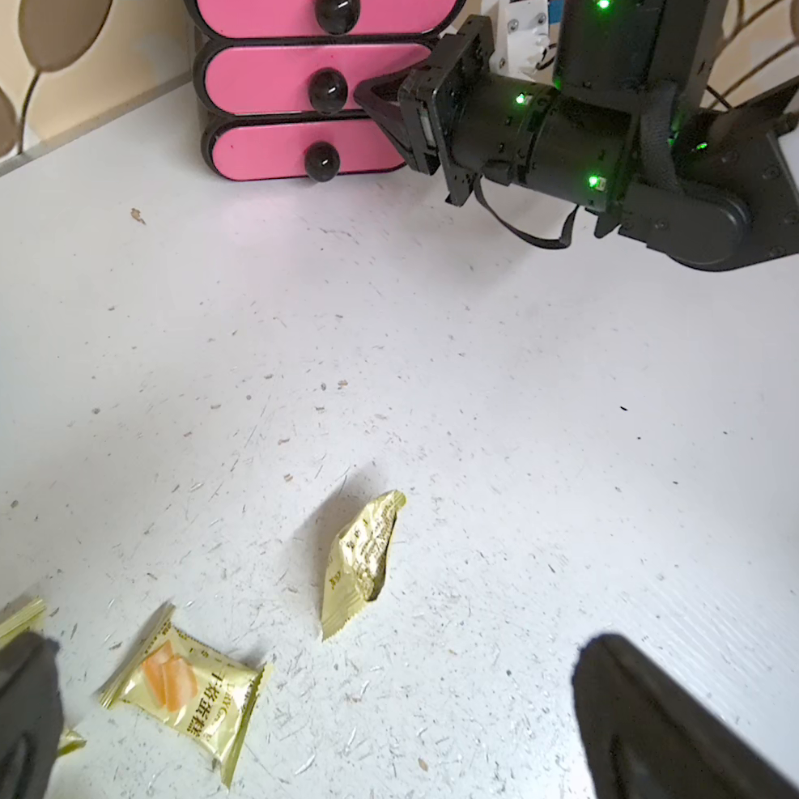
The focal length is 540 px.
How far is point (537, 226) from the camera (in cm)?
49.6
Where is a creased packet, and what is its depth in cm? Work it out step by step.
Position in the image: (181, 681)
Endpoints: (134, 652), (247, 726)
Apparent span = sqrt((247 - 134)^2 + (726 - 652)^2) = 135 px
Real span: about 6.9 cm
Distance from the camera = focal length * real span / apparent span = 540 * 6.9 / 135 = 27.6 cm
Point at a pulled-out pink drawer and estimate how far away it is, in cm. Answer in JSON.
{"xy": [252, 80], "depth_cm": 40.4}
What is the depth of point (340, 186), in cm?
49.5
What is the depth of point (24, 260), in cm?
42.4
